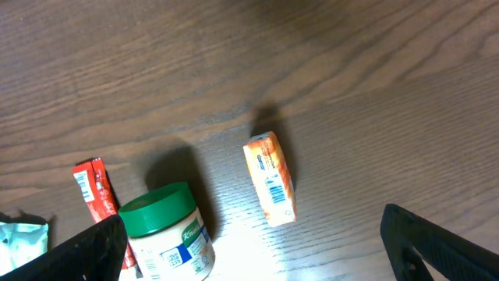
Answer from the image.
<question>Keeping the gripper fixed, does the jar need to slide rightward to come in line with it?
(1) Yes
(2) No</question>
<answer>1</answer>
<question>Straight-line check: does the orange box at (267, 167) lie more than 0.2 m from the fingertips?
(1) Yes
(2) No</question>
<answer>2</answer>
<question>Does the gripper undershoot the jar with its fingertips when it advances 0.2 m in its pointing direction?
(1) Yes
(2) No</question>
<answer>2</answer>
